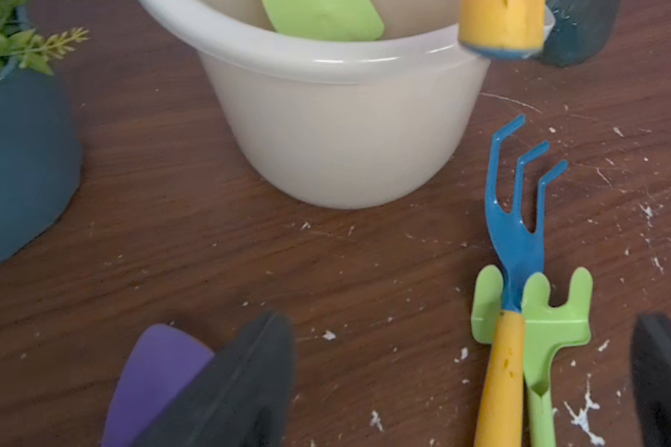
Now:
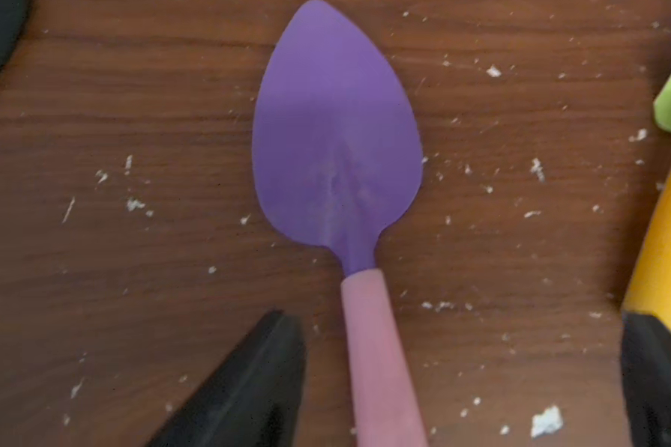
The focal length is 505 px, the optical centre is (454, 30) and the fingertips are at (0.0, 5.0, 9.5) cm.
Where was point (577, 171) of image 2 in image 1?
[412, 410]
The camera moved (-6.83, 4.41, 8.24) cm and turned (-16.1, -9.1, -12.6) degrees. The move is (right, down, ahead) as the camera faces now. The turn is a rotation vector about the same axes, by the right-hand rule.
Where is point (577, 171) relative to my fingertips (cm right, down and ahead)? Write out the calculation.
Same point in image 1: (412, 410)
Lens distortion: small
With the camera's turn undone = (412, 410) rotated by (16.1, 9.1, 12.6) degrees = (437, 214)
Shift in x = 437 - 577 = -140 px
Pixels from centre = 437 - 454 = -17 px
Depth = (focal length * move right - pixels from centre * move ahead) / shift = (505 * (-6.83) - (-17) * 8.24) / (-140) = (-3449.15 - (-140.08)) / (-140) = -3309.07 / (-140) = 23.6 cm
Right of the camera: about 5.8 cm
Down from the camera: about 6.2 cm
Offset = (right, down, depth) - fingertips = (5.8, 6.2, 23.6) - (0.0, 5.0, 9.5) = (5.8, 1.2, 14.1) cm
Between the fingers? no
